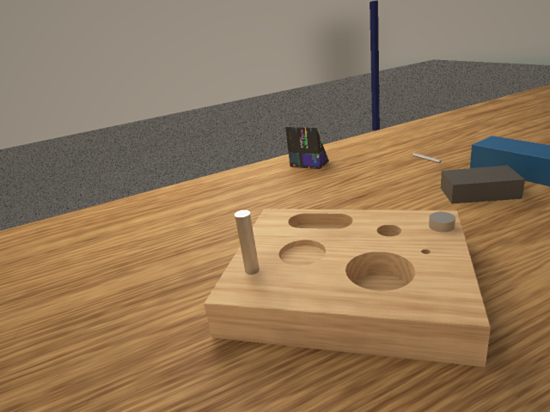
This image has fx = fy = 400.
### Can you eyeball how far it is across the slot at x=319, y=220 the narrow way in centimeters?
Approximately 3.0 centimetres

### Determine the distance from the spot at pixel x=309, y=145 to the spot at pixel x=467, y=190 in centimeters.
Approximately 23.0 centimetres

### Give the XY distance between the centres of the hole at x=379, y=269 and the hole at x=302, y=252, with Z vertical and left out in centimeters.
Approximately 6.7 centimetres

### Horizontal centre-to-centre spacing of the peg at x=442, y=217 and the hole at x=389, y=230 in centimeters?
Approximately 4.5 centimetres

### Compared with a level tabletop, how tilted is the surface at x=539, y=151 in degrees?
Approximately 0°

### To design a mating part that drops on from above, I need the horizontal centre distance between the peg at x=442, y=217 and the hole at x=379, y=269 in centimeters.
Approximately 8.6 centimetres

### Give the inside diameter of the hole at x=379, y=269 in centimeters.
Approximately 5.1 centimetres

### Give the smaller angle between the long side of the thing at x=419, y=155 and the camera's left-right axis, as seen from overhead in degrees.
Approximately 60°

